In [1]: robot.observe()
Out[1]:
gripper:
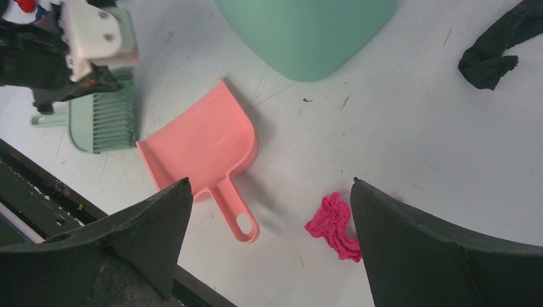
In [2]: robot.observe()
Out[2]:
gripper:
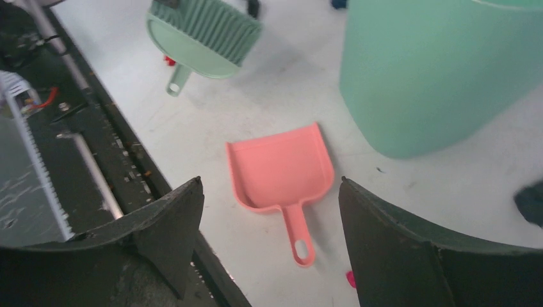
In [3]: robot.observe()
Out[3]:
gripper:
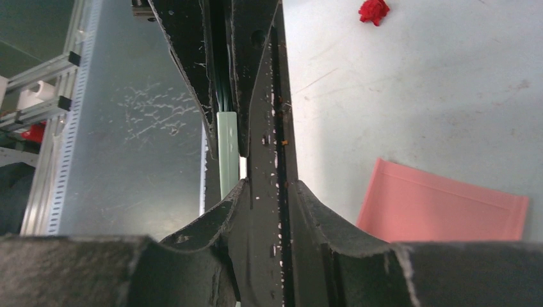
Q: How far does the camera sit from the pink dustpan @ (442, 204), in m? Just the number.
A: 0.297
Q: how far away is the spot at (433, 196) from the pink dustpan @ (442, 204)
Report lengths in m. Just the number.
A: 0.012
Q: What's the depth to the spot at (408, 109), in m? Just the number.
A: 0.340
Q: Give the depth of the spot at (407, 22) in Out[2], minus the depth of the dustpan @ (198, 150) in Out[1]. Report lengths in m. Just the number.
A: -0.137
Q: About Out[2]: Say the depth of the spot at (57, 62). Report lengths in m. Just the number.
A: 0.499
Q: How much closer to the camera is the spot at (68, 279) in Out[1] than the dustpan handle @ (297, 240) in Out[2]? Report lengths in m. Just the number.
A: 0.277
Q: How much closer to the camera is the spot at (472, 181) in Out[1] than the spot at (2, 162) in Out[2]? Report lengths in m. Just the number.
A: 0.165
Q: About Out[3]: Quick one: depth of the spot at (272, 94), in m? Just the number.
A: 0.424
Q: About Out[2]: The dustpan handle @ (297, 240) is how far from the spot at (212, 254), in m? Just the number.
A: 0.119
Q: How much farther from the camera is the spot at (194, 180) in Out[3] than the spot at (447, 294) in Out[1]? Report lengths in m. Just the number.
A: 0.364
